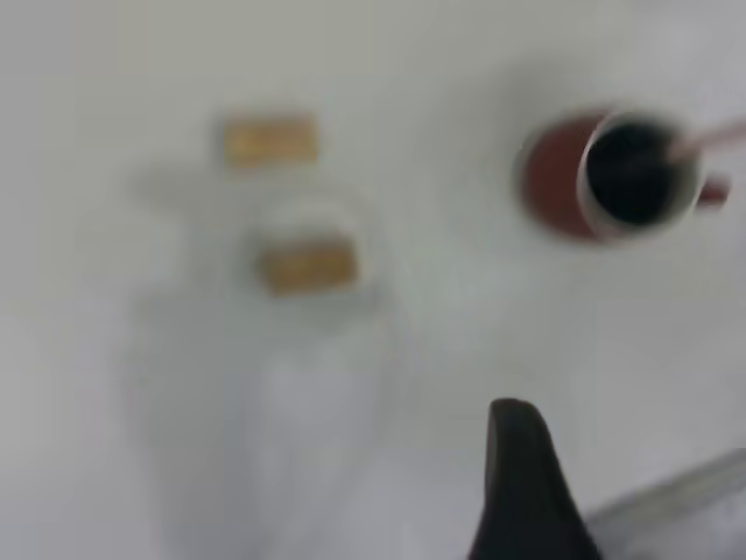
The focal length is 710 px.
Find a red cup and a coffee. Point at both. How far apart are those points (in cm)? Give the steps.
Red cup: at (557, 193), depth ≈ 45.8 cm
Coffee: at (631, 174), depth ≈ 47.1 cm
Offset in the image plane ≈ 5.3 cm
Depth offset = 47.1 - 45.8 = 1.3 cm
Straight-line distance = √(offset in the image plane² + depth offset²) = √(5.3² + 1.3²) = 5.5 cm
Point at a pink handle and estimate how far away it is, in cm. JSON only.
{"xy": [713, 195], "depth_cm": 49.3}
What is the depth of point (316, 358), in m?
0.49
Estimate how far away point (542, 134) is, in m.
0.51
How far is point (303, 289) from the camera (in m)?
0.45
